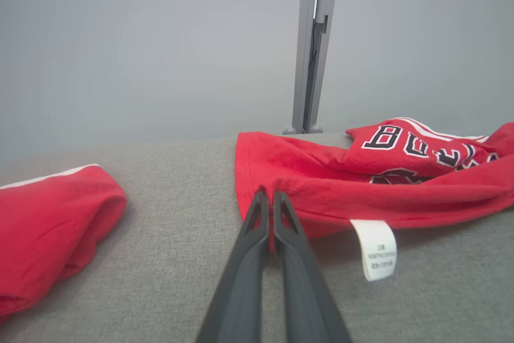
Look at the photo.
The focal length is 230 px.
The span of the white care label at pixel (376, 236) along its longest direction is 3 centimetres.
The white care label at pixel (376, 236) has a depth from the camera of 12 centimetres.
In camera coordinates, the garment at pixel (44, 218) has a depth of 14 centimetres.
